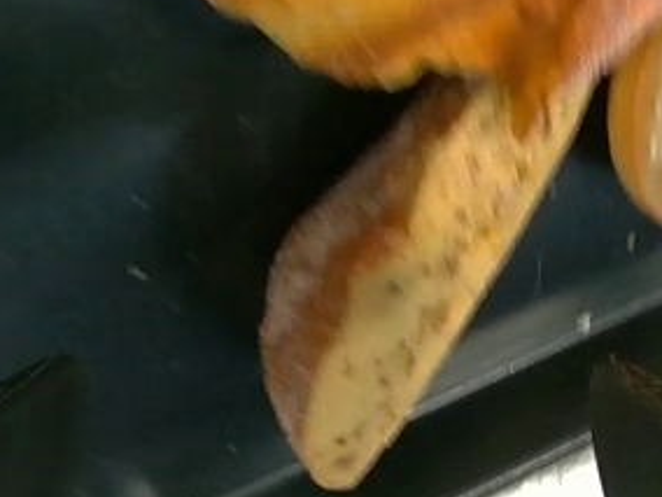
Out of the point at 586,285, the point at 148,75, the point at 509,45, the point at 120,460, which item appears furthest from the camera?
the point at 586,285

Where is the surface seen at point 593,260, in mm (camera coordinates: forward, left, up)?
(237, -69, -3)

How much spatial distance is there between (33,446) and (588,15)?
4.15 inches

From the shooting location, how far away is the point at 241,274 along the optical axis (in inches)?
7.89

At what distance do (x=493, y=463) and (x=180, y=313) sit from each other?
3.69 inches

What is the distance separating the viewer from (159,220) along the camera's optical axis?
186 mm

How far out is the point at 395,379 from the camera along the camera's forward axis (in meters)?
0.175

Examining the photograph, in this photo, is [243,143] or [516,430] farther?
[516,430]

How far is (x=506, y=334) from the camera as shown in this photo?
24.0 cm

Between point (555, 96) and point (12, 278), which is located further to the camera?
point (12, 278)

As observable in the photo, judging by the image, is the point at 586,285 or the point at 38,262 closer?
the point at 38,262

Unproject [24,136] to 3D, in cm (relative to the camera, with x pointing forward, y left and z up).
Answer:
(16.8, 5.5, 2.0)

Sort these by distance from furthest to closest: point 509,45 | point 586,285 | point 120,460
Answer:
point 586,285 → point 120,460 → point 509,45

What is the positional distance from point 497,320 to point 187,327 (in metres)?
0.082

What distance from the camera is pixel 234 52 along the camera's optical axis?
0.173 m

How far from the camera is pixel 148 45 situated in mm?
167

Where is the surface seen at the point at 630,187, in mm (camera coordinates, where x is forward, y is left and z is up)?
(202, -67, 14)

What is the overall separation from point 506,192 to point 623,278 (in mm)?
87

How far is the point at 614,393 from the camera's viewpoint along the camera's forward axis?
134 millimetres

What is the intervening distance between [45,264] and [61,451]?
52 mm

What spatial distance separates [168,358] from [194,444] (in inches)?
1.10

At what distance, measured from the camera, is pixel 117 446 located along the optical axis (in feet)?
0.702

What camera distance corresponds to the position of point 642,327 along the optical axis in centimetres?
25.0
